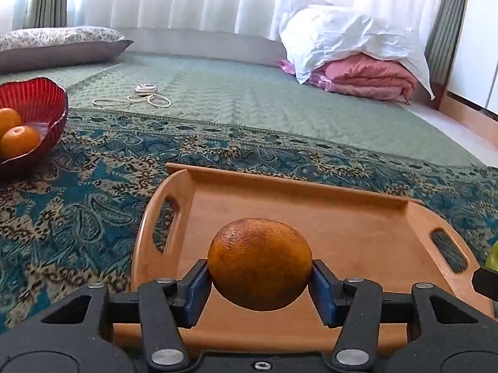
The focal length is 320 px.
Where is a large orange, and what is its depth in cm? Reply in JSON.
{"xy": [259, 263], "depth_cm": 12.5}
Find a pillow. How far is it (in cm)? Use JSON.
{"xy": [20, 50], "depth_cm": 85.7}
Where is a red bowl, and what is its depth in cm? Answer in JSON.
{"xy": [42, 103], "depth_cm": 42.2}
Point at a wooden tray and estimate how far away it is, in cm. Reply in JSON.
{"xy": [374, 236], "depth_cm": 37.0}
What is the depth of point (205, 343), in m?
0.189
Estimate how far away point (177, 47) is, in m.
1.499
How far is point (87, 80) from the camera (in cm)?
80.7
